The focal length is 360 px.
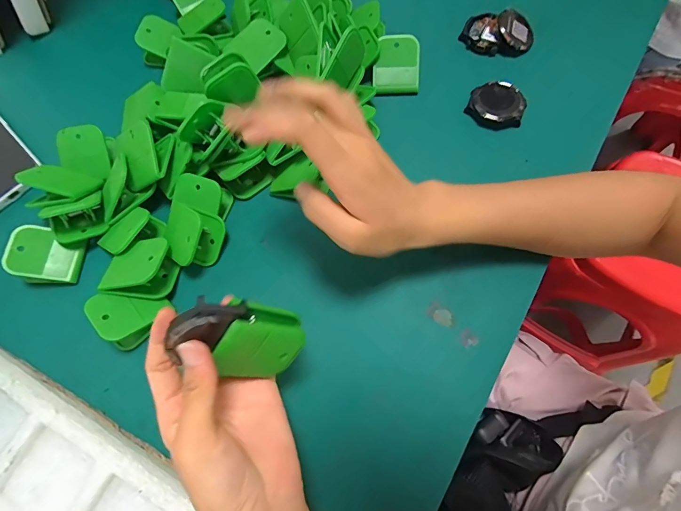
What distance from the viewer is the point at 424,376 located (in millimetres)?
283

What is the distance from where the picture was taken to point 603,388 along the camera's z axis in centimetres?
43.8

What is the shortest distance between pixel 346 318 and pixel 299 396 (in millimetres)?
70

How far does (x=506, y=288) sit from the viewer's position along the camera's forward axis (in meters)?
0.30

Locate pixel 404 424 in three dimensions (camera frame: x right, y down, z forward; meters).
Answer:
(0.049, 0.128, 0.273)

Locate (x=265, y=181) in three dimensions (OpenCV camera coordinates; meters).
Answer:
(-0.073, -0.071, 0.349)

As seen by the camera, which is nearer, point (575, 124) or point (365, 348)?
point (365, 348)

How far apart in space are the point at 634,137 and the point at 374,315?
4.360 feet

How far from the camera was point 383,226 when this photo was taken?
0.23 m

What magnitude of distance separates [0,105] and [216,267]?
1.331ft

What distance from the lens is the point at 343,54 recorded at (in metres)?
0.30

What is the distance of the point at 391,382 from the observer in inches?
11.18

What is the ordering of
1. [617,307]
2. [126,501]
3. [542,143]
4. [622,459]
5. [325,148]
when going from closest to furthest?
[325,148] < [126,501] < [622,459] < [617,307] < [542,143]

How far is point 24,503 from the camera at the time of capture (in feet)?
0.82

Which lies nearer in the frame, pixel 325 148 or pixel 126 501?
pixel 325 148

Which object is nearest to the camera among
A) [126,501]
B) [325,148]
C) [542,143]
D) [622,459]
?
[325,148]

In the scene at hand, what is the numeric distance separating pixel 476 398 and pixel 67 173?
1.360 feet

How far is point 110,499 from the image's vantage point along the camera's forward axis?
250 mm

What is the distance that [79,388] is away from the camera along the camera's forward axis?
0.985 ft

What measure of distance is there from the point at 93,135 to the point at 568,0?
0.60 m

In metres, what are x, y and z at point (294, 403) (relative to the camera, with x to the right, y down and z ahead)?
(-0.035, 0.113, 0.274)

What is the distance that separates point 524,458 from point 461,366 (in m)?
0.19

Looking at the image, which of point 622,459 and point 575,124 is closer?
point 622,459
